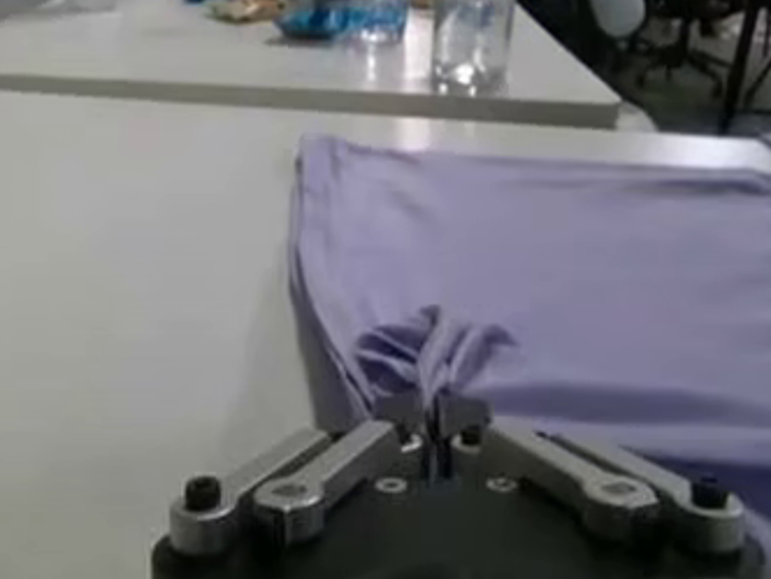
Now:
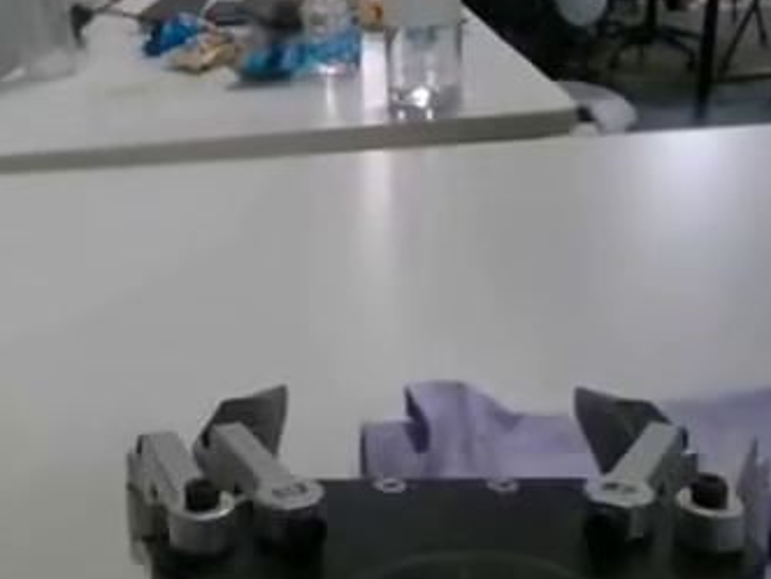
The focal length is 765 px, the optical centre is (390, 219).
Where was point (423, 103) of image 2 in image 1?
[466, 80]
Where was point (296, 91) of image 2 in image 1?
[336, 53]
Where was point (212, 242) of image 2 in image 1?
[244, 183]
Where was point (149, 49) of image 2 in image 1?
out of view
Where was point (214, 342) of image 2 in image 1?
[242, 277]
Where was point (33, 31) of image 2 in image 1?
out of view
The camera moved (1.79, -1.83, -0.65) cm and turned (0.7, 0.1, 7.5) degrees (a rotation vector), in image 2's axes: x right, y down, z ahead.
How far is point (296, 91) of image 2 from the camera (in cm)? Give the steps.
In image 1: (336, 53)
Lens distortion: small
Corrected for the turn = (336, 53) rotated by (-0.7, -0.1, -7.5) degrees = (314, 71)
Shift in y = 71 - 91 = -20 px
Pixels from centre = 71 - 219 = -148 px
Depth = (focal length * move down - pixels from centre * move ahead) / shift = (765 * (-1.83) - (-148) * (-0.65)) / (-20) = (-1399.95 - 96.2) / (-20) = -1496.15 / (-20) = 74.8 cm
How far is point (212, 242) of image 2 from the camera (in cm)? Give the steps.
In image 1: (244, 183)
Lens distortion: small
Corrected for the turn = (244, 183) rotated by (-0.7, -0.1, -7.5) degrees = (240, 212)
Shift in y = 212 - 242 = -30 px
Pixels from centre = 212 - 219 = -7 px
Depth = (focal length * move down - pixels from centre * move ahead) / shift = (765 * (-1.83) - (-7) * (-0.65)) / (-30) = (-1399.95 - 4.55) / (-30) = -1404.5 / (-30) = 46.8 cm
